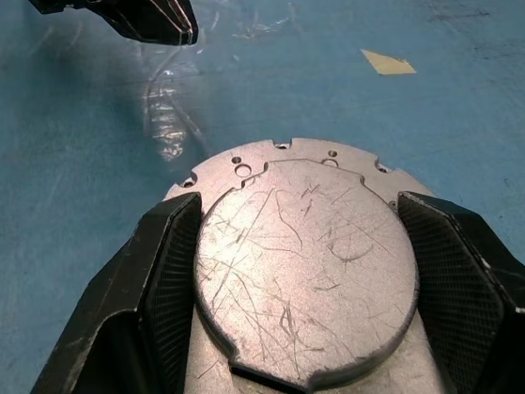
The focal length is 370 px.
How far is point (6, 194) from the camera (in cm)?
15.7
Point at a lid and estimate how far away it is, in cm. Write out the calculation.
Pixel: (307, 271)
Opposite edges: (239, 187), (370, 368)
Span in the image = sqrt((370 - 239)**2 + (368 - 187)**2) = 223 px
Physical span ~ 5.1 cm
Distance = focal length * physical span / span in the image = 370 * 5.1 / 223 = 8.5 cm
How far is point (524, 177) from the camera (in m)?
0.177
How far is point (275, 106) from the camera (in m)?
0.203
